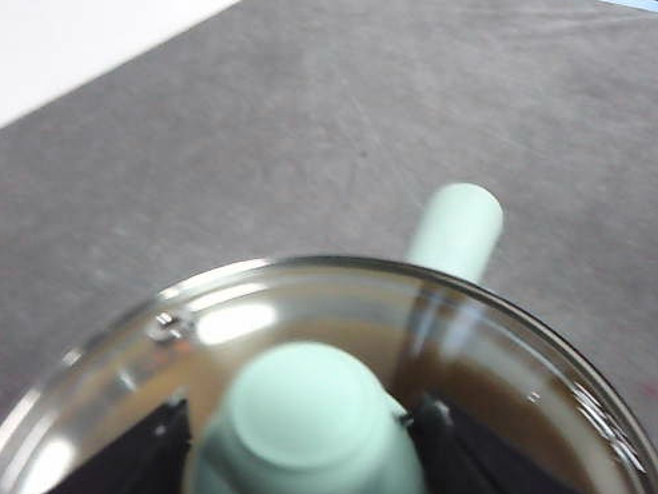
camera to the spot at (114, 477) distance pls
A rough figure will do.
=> 9 cm
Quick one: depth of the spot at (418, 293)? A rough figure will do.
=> 18 cm
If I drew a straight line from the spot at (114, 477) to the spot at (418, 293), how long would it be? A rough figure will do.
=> 11 cm
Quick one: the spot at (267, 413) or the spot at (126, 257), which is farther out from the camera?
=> the spot at (126, 257)
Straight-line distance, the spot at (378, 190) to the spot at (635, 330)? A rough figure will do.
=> 19 cm
